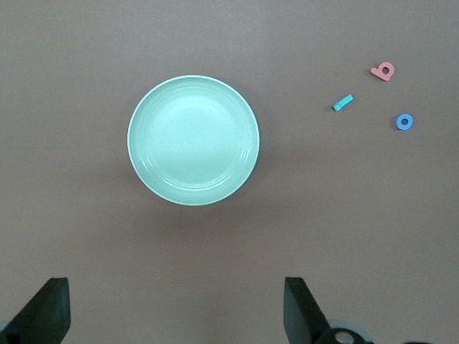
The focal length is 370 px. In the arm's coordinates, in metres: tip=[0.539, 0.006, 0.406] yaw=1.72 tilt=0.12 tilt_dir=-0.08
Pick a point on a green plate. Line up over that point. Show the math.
Green plate: pixel (192, 139)
Spot straight below the gripper: (201, 134)
Error right in the picture ≈ -0.013 m
Error up in the picture ≈ -0.008 m
Picture right, in the arm's axes = (cos(yaw), sin(yaw)) = (cos(1.72), sin(1.72)) = (-0.149, 0.989)
Picture up, in the arm's axes = (-sin(yaw), cos(yaw)) = (-0.989, -0.149)
Move = error right × picture right + error up × picture up = -0.013 × (-0.149, 0.989) + (-0.008) × (-0.989, -0.149) = (0.010, -0.012) m
New position = tip + move = (0.539, 0.006) + (0.010, -0.012) = (0.549, -0.006) m
Length of the move = √(0.010² + (-0.012)²) = 0.016 m
Lined up already (within 0.02 m)? 0.016 < 0.02, so yes
